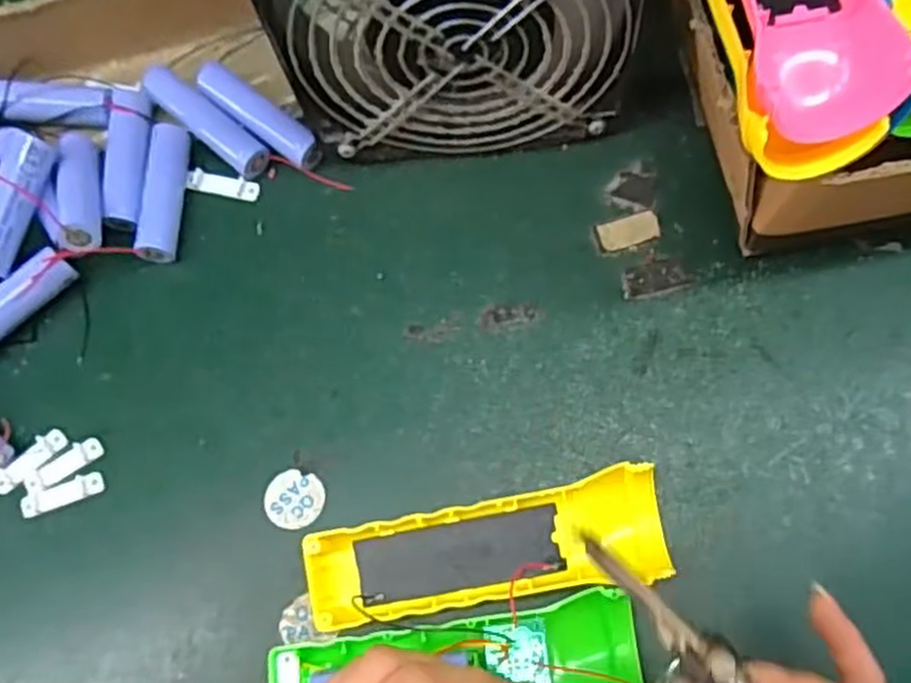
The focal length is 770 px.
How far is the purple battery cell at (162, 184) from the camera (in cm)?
37.3
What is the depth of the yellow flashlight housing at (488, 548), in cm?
33.9
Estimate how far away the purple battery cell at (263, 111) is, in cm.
38.0
